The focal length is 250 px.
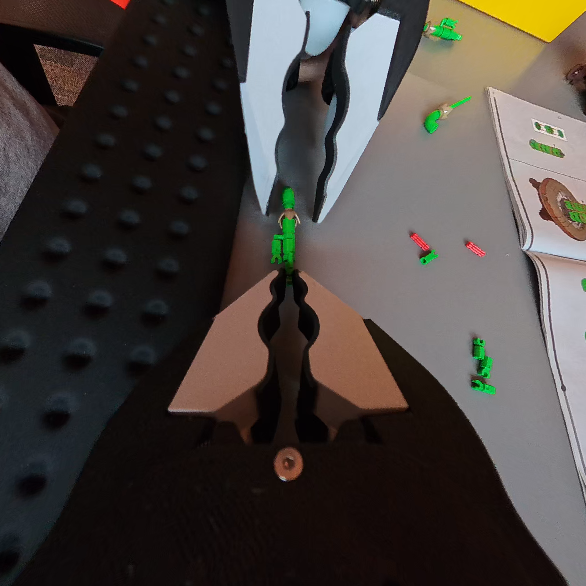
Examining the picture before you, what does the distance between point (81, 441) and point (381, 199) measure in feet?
0.728

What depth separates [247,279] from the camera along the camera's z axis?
0.493 ft

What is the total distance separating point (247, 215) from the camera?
0.162 metres

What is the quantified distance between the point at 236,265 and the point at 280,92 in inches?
3.65

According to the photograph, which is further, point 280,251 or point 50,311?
point 280,251

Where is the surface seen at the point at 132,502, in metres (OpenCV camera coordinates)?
(-0.029, 0.038, 0.045)

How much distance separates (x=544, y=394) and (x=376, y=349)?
0.186 m

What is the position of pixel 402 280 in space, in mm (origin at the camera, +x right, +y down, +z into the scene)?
(78, -9, 176)

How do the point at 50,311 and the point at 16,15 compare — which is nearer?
the point at 50,311

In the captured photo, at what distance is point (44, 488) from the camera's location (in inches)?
3.50

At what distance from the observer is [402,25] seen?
4.77 inches

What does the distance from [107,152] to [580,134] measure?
0.474 meters

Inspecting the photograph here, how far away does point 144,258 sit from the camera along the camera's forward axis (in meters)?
0.119

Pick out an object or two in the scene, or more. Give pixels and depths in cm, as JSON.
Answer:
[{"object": "instruction booklet", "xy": [545, 190], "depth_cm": 23.9}, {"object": "assembly", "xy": [287, 241], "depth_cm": 14.6}]

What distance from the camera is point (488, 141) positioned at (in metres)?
0.245

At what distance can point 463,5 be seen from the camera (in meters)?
0.312

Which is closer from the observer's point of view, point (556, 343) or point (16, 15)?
point (556, 343)

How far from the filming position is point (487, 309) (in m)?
0.186
